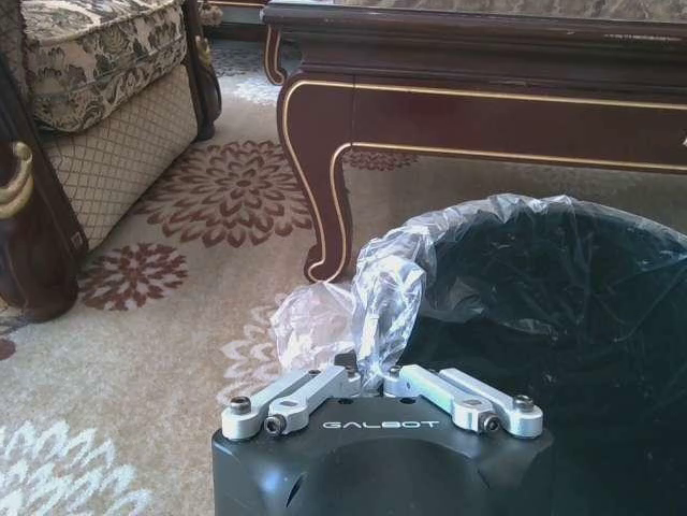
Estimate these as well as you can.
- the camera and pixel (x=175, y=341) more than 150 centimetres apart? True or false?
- false
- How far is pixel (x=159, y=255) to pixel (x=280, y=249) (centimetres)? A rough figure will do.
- 27 centimetres
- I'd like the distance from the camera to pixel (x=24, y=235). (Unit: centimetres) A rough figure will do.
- 68 centimetres
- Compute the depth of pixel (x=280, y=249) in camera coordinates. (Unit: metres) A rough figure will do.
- 0.98 metres
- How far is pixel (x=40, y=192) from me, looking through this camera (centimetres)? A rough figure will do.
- 70 centimetres
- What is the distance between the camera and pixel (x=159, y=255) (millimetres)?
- 952 millimetres
